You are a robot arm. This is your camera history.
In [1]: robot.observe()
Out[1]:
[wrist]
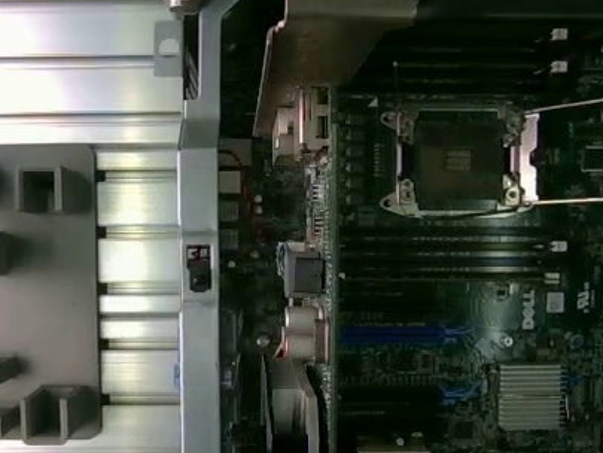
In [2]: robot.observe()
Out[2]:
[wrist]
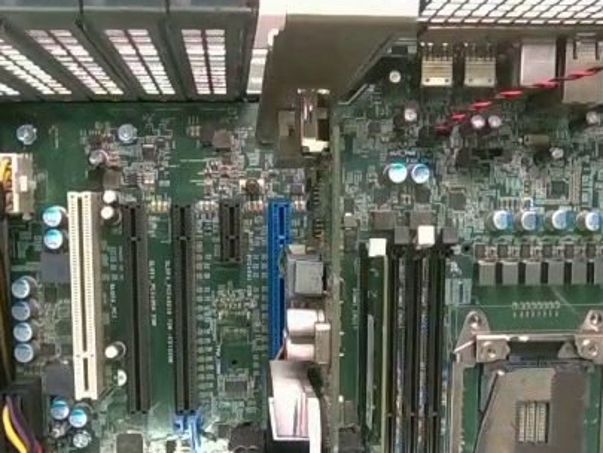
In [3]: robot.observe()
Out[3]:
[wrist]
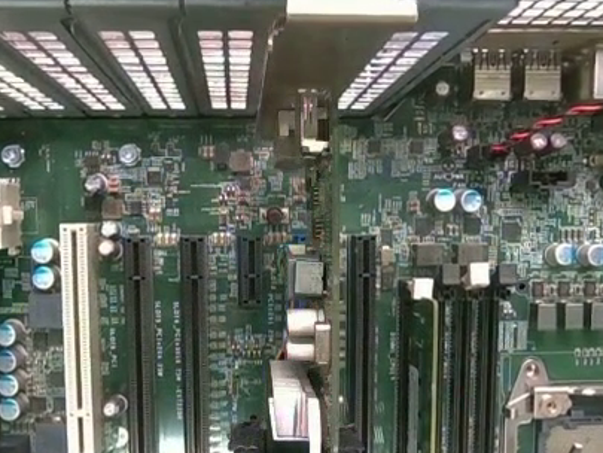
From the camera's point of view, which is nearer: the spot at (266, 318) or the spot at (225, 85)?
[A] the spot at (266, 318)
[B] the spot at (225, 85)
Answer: [B]
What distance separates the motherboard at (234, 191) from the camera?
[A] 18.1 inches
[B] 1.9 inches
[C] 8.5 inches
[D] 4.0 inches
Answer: [C]
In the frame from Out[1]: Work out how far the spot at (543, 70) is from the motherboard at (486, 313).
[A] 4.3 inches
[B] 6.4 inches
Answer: [B]
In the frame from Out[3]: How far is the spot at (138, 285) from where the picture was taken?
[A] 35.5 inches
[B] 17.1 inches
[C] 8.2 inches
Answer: [C]
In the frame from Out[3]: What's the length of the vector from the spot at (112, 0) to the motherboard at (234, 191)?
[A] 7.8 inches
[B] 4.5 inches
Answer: [B]
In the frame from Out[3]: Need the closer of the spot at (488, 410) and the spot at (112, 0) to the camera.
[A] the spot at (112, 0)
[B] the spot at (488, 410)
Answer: [A]
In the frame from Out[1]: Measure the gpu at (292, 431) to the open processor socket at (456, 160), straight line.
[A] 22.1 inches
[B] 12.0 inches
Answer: [B]
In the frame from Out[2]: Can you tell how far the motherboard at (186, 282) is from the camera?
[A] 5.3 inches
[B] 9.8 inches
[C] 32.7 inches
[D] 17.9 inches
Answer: [B]
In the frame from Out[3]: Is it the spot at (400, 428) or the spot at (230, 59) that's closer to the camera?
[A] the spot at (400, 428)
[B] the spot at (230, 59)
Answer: [B]
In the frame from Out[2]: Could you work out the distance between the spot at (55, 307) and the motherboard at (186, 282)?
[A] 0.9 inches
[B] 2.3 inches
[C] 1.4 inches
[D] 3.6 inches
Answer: [B]
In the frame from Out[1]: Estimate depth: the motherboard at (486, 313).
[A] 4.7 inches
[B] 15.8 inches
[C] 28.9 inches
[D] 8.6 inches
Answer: [B]
